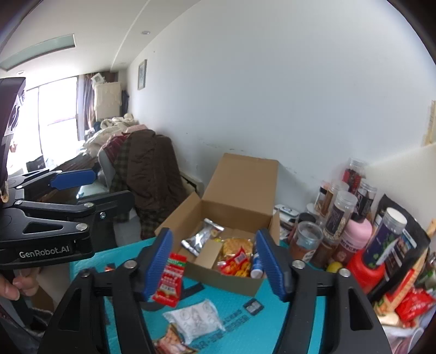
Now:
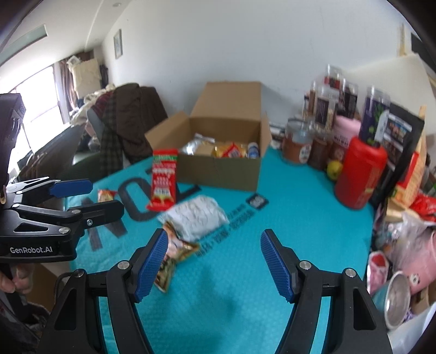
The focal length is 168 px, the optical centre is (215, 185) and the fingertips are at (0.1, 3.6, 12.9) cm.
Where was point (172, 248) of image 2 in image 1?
[176, 350]
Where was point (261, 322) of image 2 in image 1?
out of view
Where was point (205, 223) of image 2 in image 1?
[204, 330]
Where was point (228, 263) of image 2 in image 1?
out of view
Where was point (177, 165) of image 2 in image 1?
[184, 271]
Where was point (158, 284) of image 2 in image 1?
out of view
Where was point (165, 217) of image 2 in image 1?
[170, 319]
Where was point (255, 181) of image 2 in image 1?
[255, 290]
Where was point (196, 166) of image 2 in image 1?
[203, 273]
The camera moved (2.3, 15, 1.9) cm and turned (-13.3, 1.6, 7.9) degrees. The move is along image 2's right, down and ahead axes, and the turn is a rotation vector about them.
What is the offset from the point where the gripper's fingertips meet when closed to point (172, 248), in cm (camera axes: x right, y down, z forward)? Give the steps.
In image 1: (176, 350)
Lens distortion: too large to triangulate
Estimated depth ≈ 20.9 cm
Right of the camera ≈ -5.7 cm
Down from the camera ≈ 8.5 cm
From the fingertips = (right, down, depth) - fingertips = (-5.7, 8.5, 20.9) - (0.1, 3.6, 12.9) = (-5.8, 4.9, 8.0) cm
If I closed now, would that point be between the fingertips? no
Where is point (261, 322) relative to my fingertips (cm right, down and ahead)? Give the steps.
In image 1: out of view, so can't triangulate
Estimated depth ≈ 15.8 cm
Right of the camera ≈ 6.1 cm
Down from the camera ≈ 17.9 cm
From the fingertips = (right, down, depth) - fingertips = (6.1, 17.9, 15.8) - (0.1, 3.6, 12.9) = (6.0, 14.3, 2.9) cm
If I closed now, would that point be between the fingertips? no
